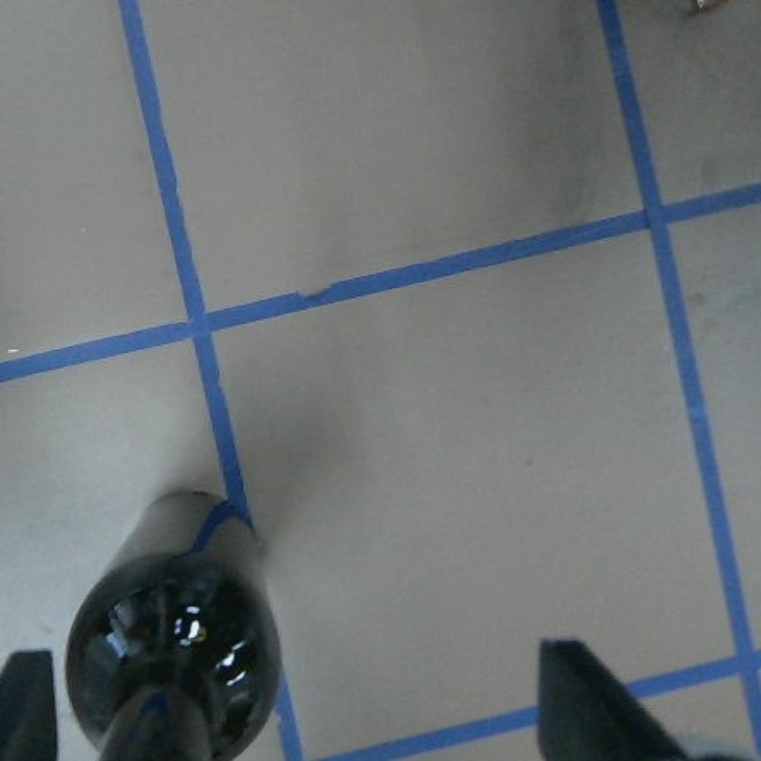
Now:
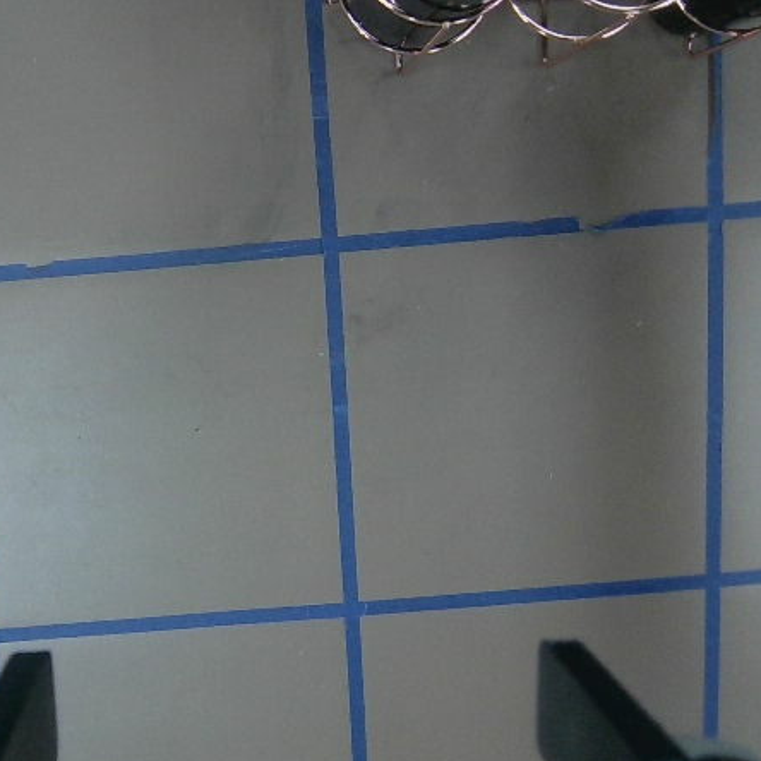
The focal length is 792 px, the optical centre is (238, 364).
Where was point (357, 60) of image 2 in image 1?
[653, 4]
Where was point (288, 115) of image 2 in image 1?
[584, 76]
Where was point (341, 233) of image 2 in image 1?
[666, 201]
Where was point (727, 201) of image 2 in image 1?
out of view
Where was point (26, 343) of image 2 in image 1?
[309, 387]
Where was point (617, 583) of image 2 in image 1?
out of view
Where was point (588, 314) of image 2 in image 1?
out of view
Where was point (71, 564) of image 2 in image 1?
[393, 656]
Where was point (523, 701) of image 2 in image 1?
out of view
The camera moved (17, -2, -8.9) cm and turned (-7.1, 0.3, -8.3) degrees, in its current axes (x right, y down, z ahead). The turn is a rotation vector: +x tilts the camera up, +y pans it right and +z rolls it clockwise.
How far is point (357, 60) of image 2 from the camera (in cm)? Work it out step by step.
In image 1: (653, 4)
Lens distortion: small
With the camera's turn undone = (653, 4) rotated by (7.1, -0.3, 8.3) degrees = (731, -51)
Disparity in x = 731 - 357 = 374 px
Pixels from centre = 731 - 238 = 493 px
Depth = (focal length × move right - pixels from centre × move ahead) / disparity = (792 × 17 - 493 × (-8.9)) / 374 = (13464 - (-4387.7)) / 374 = 17851.7 / 374 = 47.7 cm
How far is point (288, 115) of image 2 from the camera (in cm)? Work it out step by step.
In image 1: (584, 76)
Lens distortion: small
With the camera's turn undone = (584, 76) rotated by (7.1, -0.3, 8.3) degrees = (644, 17)
Disparity in x = 644 - 288 = 356 px
Pixels from centre = 644 - 238 = 406 px
Depth = (focal length × move right - pixels from centre × move ahead) / disparity = (792 × 17 - 406 × (-8.9)) / 356 = (13464 - (-3613.4)) / 356 = 17077.4 / 356 = 48.0 cm
